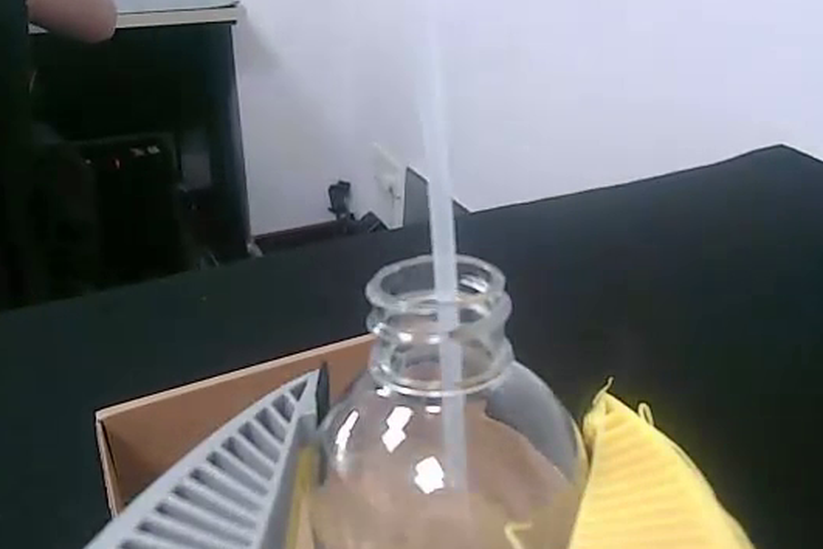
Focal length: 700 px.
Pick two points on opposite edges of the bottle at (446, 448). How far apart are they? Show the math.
Physical span ~ 4.3 cm
Edge pixels: (318, 448), (583, 448)
Span in pixels = 583 - 318 = 265 px
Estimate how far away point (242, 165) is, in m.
1.668
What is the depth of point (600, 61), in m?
1.026
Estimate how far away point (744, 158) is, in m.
0.782
